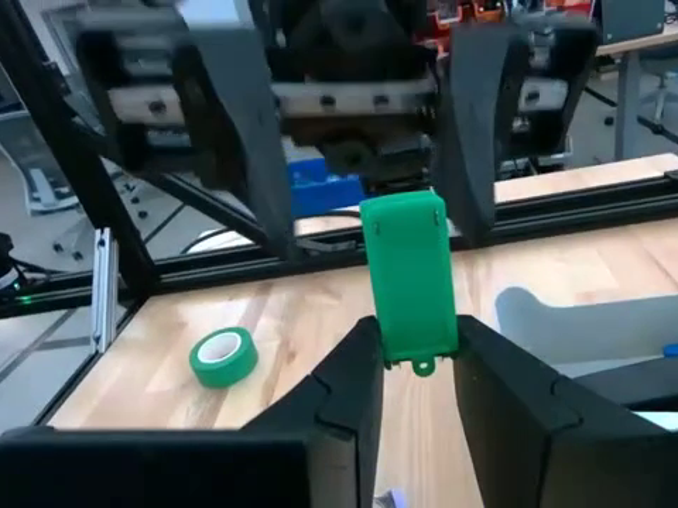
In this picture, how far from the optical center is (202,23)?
0.477ft

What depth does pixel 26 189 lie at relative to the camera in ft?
10.40

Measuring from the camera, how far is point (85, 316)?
24.67 inches

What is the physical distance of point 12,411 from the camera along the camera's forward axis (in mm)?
1946

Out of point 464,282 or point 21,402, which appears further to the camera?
point 21,402

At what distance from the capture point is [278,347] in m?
0.47

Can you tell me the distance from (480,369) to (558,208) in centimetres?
52.3

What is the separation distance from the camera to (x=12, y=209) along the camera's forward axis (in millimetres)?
3707

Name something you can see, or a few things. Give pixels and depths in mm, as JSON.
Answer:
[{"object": "green stapler", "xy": [408, 275], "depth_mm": 93}]

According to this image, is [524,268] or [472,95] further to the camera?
[524,268]

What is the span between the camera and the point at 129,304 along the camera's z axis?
60.8 cm

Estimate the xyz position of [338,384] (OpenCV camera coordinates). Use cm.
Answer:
(0.0, 2.0, 7.0)

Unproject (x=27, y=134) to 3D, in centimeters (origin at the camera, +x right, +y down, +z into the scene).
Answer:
(-196.6, -75.8, 300.5)

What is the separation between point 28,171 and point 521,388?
3.70 m

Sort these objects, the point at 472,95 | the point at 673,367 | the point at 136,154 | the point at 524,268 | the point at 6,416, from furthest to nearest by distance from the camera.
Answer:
the point at 6,416, the point at 524,268, the point at 673,367, the point at 136,154, the point at 472,95

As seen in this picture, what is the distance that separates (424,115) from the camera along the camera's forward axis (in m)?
0.18

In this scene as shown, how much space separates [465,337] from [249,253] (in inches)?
21.73

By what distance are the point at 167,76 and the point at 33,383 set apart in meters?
2.41
